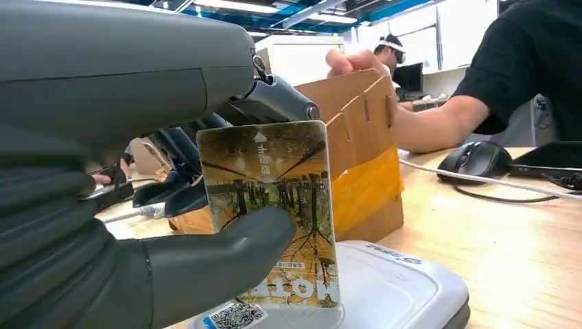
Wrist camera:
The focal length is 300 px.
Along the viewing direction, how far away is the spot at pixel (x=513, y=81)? About 50.2 centimetres.
